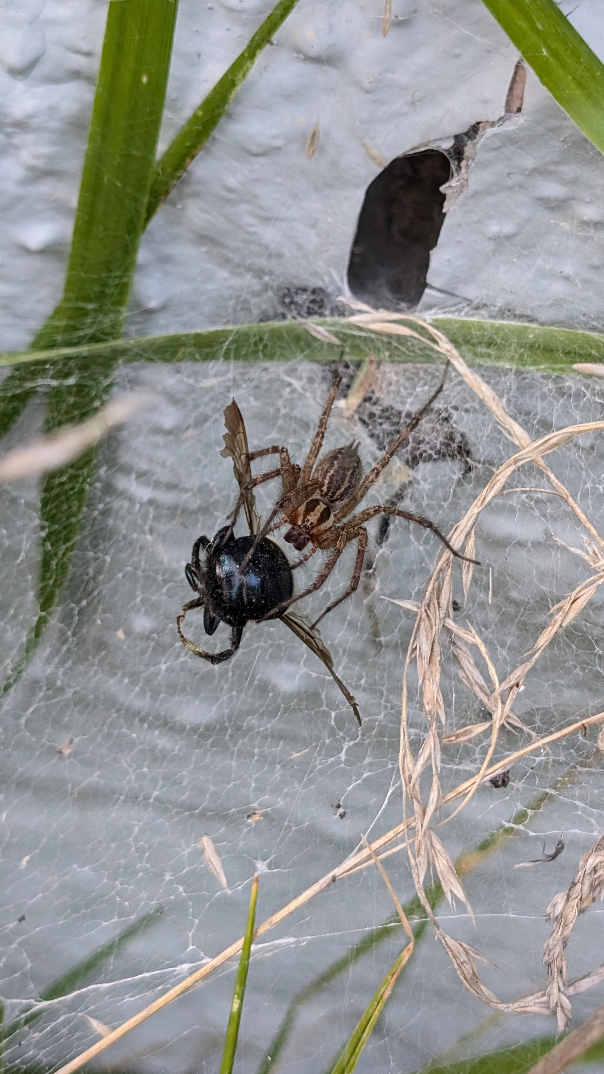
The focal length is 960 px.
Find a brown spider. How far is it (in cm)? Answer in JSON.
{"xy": [329, 501], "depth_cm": 9.5}
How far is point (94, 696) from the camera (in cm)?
9.7
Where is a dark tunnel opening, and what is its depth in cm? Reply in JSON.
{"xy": [399, 230], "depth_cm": 9.6}
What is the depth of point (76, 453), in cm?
9.3
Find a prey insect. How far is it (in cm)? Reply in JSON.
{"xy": [247, 574], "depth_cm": 8.1}
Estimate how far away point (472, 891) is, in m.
0.091
